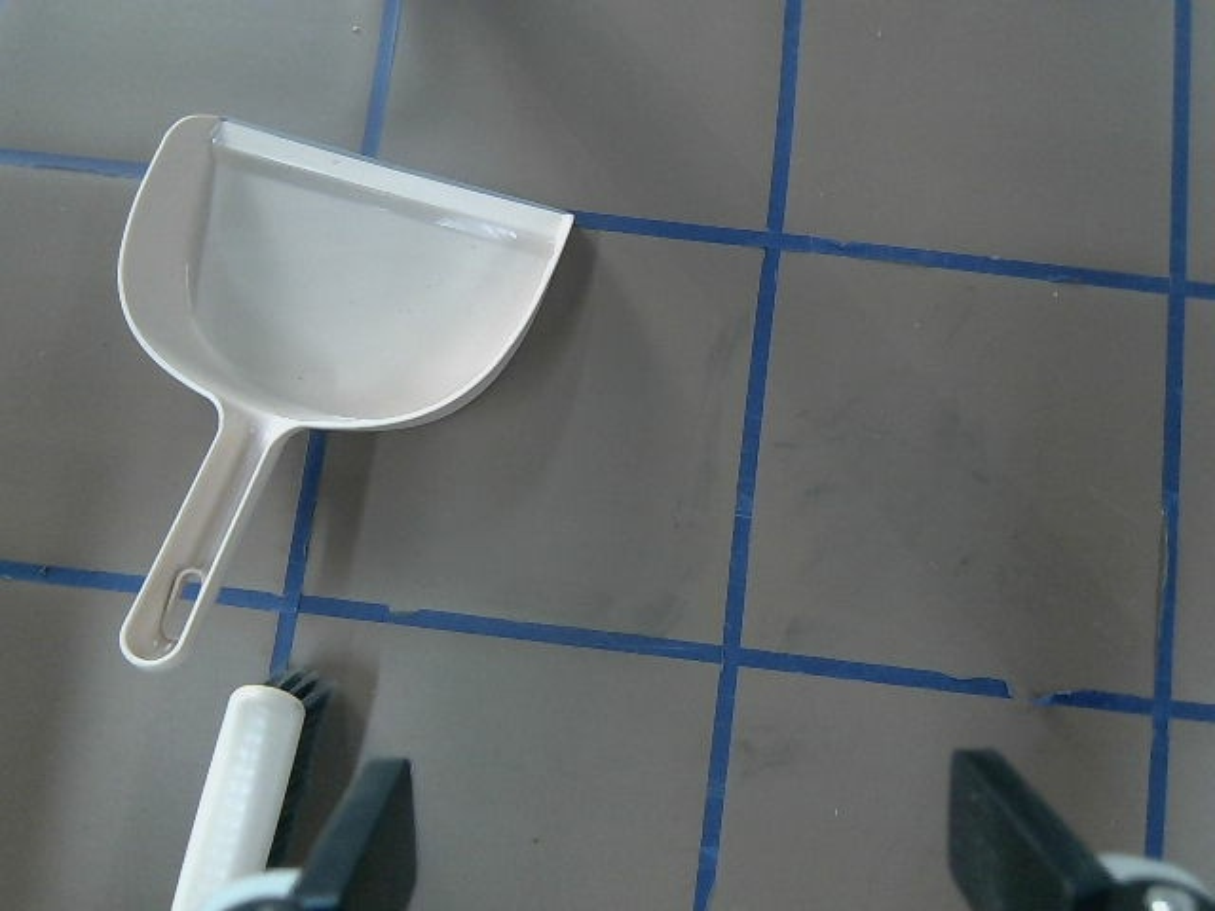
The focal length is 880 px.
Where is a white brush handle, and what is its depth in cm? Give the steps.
Pixel: (262, 720)
Edges: (203, 793), (278, 813)
Size in the image = √((278 − 203)² + (813 − 793)²) = 78 px
Actual size ≈ 3.7 cm
Depth = focal length × actual size / size in the image = 880 × 3.7 / 78 = 41.7 cm
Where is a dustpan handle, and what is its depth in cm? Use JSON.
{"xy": [158, 634], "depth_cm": 43.9}
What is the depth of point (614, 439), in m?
0.495
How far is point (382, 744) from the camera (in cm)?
47.6
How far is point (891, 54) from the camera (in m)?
0.520
